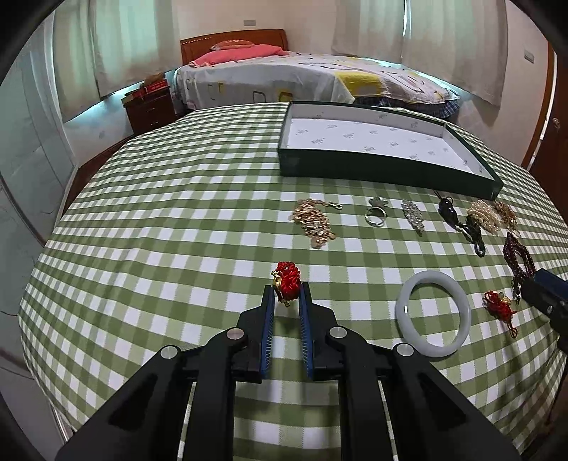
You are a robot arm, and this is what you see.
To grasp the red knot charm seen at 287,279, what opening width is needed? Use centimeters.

1.4 cm

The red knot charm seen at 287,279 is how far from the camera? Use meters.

0.110 m

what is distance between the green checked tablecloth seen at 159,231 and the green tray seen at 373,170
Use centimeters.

23.1 cm

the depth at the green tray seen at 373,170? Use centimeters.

21.6 cm

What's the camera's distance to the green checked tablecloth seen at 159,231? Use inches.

7.5 in

